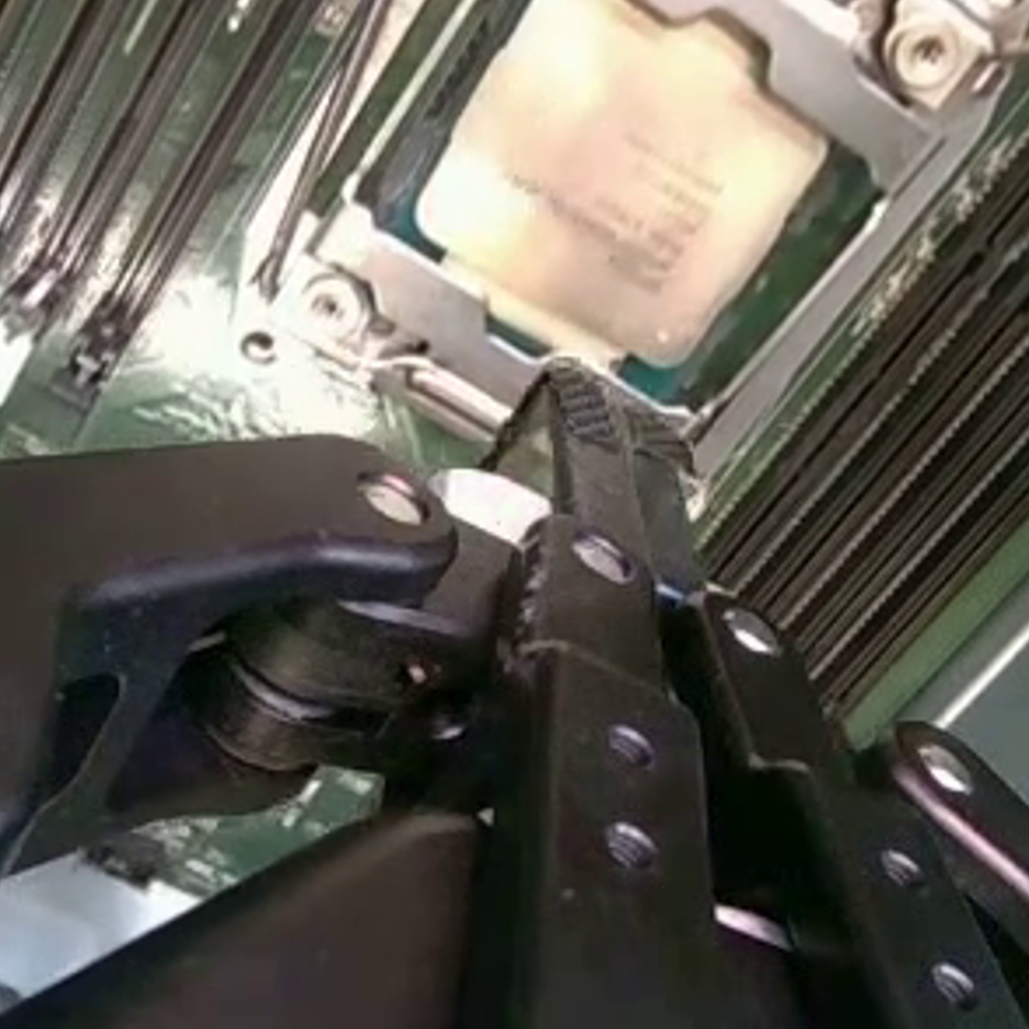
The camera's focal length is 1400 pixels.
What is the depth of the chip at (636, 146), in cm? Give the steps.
Real span ≈ 4.6 cm
Endpoints: (524, 331), (712, 23)
Apparent span = √((712 − 524)² + (331 − 23)²) = 361 px
Distance = focal length × real span ÷ apparent span = 1400 × 4.6 ÷ 361 = 17.8 cm
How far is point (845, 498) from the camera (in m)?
0.208
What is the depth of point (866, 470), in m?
0.206
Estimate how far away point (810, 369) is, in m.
0.199
